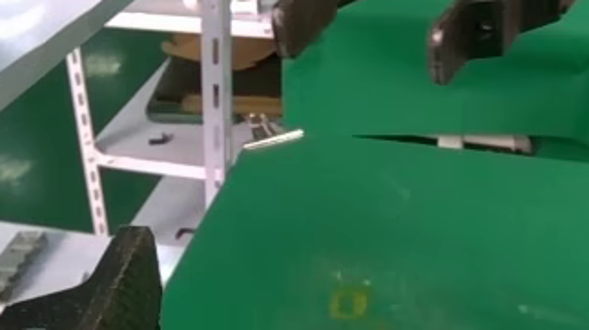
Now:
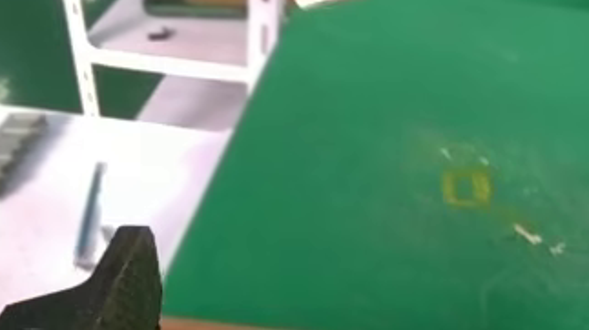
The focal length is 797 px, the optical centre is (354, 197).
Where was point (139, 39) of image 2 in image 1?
[142, 143]
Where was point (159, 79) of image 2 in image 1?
[157, 181]
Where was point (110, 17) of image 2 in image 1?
[118, 122]
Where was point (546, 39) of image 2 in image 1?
[437, 177]
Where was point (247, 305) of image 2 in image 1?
out of view
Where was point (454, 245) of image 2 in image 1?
out of view
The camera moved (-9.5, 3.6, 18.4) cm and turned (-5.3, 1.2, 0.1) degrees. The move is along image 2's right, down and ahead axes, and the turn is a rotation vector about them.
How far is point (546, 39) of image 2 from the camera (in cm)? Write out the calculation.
Match in image 1: (437, 177)
Lens distortion: small
Corrected for the turn = (437, 177) rotated by (5.3, -1.2, -0.1) degrees = (421, 103)
Shift in x = 421 - 546 = -125 px
Pixels from centre = 421 - 354 = 67 px
Depth = (focal length × move right - pixels from centre × move ahead) / shift = (797 × (-9.5) - 67 × 18.4) / (-125) = (-7571.5 - 1232.8) / (-125) = -8804.3 / (-125) = 70.4 cm
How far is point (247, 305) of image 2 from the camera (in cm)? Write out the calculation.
Match in image 1: out of view, so can't triangulate
Estimated depth ≈ 43.7 cm
